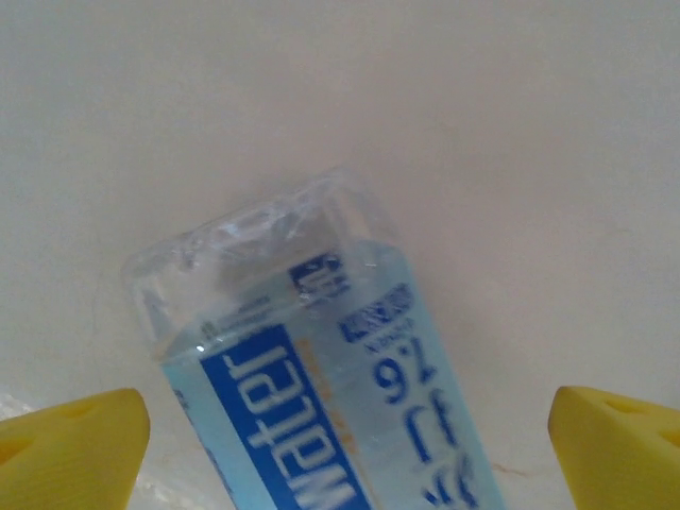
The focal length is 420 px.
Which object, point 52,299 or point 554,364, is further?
point 554,364

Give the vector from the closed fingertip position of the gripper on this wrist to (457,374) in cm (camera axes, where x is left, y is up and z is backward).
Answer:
(-3.8, -0.6, -4.9)

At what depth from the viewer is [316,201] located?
129 millimetres

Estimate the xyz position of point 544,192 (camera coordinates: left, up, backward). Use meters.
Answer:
(-0.069, 0.021, -0.140)

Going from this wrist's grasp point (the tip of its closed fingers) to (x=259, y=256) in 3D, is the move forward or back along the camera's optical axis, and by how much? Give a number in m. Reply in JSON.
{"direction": "forward", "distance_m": 0.035}

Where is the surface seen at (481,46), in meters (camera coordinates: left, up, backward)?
(-0.045, 0.066, -0.132)

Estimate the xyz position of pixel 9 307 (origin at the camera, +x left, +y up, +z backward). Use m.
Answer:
(0.096, -0.015, -0.119)

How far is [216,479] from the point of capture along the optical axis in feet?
0.438

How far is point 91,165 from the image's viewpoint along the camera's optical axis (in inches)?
4.69

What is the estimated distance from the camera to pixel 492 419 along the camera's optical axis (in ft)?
0.478

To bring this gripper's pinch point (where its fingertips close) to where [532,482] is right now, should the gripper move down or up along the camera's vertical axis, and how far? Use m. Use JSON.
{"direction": "down", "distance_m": 0.048}

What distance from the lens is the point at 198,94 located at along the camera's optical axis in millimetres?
121

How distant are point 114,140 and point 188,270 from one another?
0.043 m

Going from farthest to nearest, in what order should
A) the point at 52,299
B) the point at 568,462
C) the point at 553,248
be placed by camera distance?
1. the point at 553,248
2. the point at 52,299
3. the point at 568,462

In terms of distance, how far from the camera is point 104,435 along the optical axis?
0.260 ft

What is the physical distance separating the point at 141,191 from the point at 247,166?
3.1 cm

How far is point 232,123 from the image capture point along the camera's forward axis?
124 millimetres

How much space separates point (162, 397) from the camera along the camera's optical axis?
0.128 meters

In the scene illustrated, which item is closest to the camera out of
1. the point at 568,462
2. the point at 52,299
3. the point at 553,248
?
the point at 568,462

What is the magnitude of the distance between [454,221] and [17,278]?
0.133 meters

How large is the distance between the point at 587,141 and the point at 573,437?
101mm

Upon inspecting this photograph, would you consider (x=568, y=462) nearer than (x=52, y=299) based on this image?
Yes

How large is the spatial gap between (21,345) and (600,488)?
0.490 ft

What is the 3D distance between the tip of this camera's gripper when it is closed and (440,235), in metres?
0.067

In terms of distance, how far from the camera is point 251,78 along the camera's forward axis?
123 millimetres

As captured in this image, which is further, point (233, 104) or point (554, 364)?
point (554, 364)

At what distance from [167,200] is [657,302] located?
172mm
